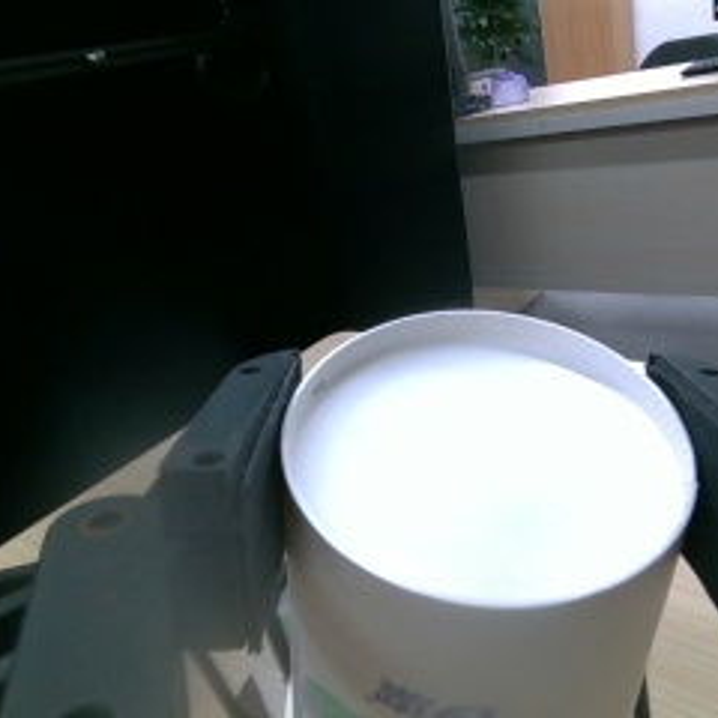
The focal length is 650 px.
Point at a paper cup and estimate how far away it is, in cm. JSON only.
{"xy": [492, 486], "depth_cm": 8.1}
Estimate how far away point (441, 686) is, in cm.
7.1
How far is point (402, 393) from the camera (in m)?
0.093
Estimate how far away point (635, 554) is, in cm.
7.3
